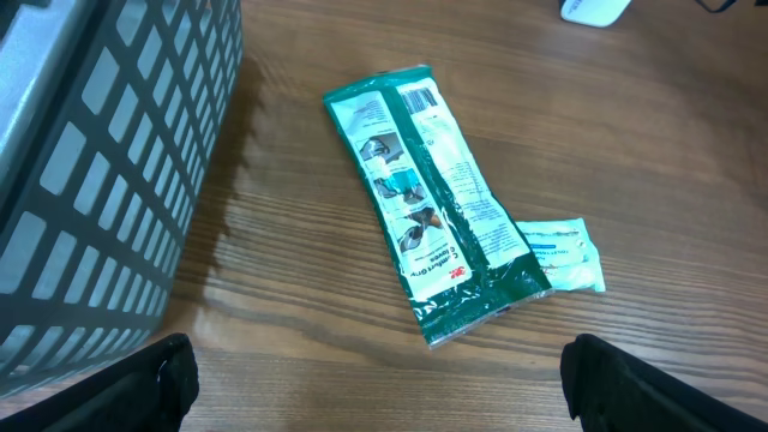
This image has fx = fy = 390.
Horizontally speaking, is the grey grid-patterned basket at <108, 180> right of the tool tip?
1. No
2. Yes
1

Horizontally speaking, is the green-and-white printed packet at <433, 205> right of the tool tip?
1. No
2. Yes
2

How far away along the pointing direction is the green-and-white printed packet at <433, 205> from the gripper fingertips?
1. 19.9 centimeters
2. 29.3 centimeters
2

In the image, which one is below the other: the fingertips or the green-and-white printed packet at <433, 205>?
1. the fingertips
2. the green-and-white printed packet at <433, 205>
1

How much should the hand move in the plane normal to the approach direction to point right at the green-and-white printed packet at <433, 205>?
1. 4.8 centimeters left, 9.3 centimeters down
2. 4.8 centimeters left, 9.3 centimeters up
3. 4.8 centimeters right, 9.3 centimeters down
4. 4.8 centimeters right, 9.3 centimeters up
3

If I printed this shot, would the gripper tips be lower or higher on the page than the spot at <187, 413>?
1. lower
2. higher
2

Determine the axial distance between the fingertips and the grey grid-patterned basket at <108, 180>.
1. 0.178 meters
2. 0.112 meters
2

